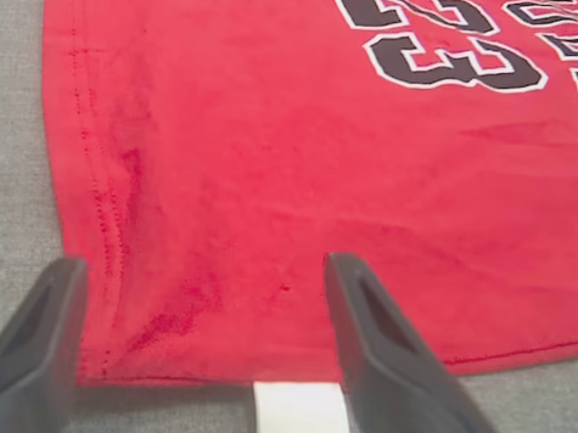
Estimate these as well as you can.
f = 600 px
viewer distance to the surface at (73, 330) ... 3.5 inches.
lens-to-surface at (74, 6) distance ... 10.0 inches.
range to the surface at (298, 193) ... 8.1 inches.
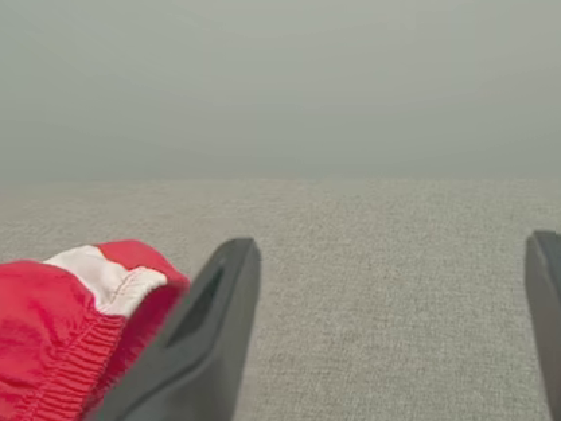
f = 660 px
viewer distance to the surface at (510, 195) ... 17.1 inches.
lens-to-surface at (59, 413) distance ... 8.9 inches.
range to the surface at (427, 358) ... 12.0 inches.
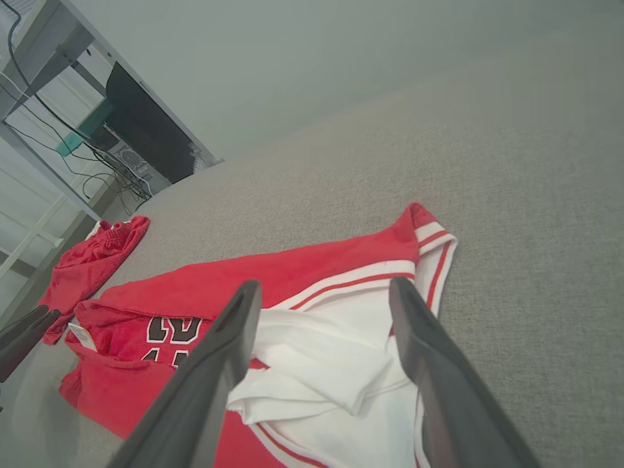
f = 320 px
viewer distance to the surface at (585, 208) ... 7.0 inches.
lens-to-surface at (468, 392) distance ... 2.5 inches.
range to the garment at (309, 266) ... 10.0 inches.
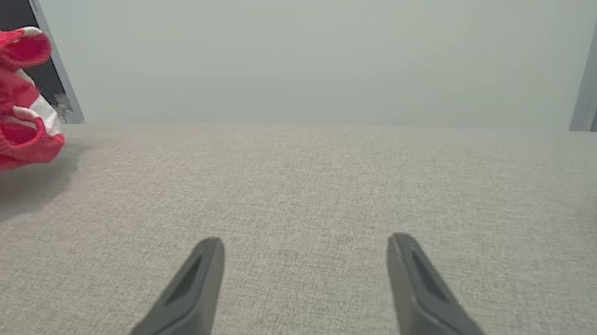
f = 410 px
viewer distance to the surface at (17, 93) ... 12.1 inches.
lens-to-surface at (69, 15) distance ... 30.7 inches.
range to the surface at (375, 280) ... 8.3 inches.
